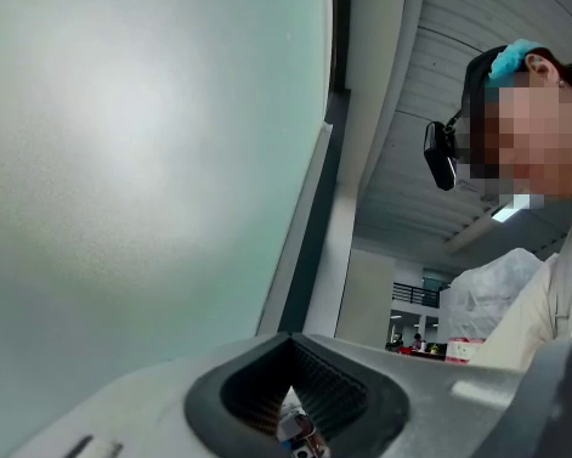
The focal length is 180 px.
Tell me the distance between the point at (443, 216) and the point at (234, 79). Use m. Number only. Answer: 3.02
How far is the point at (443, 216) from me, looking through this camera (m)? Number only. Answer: 2.13
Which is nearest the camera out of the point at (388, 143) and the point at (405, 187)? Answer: point at (388, 143)
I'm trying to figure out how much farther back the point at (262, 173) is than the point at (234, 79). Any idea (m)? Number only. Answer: 0.13
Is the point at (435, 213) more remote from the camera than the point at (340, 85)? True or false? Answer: true
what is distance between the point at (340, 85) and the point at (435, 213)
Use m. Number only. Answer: 2.16
